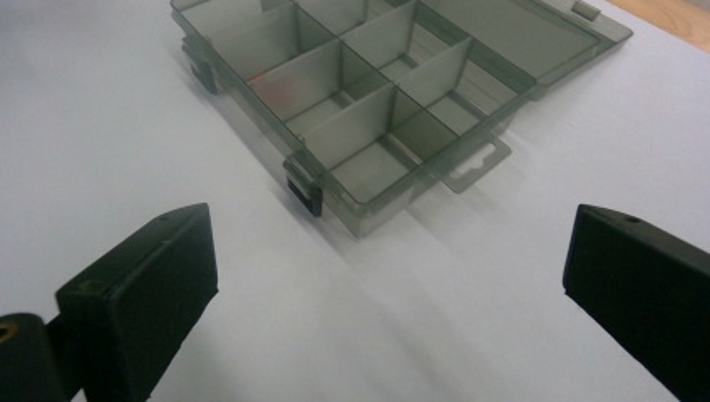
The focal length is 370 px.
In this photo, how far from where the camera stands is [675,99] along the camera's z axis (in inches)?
9.97

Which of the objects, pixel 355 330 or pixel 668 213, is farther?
pixel 668 213

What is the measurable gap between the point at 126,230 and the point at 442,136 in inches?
6.96

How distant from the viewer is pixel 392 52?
25.7cm

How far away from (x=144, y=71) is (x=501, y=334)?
283 mm

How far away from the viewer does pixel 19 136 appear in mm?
227

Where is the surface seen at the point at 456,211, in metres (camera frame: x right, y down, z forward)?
(0.058, 0.006, 0.206)

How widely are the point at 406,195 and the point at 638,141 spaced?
169 mm

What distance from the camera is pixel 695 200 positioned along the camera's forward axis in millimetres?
213

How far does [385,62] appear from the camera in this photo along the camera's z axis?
260 millimetres

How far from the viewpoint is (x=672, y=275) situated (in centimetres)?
6.7

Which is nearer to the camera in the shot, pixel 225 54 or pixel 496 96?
pixel 225 54

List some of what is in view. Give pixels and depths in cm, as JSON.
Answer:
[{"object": "box", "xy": [394, 92], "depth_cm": 20.0}]

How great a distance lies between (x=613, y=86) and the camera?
0.259m

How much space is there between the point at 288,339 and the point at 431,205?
10.4 cm

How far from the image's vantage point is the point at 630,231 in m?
0.075

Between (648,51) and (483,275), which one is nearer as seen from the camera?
(483,275)

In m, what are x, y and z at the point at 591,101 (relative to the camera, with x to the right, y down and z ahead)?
(0.165, -0.069, 0.251)
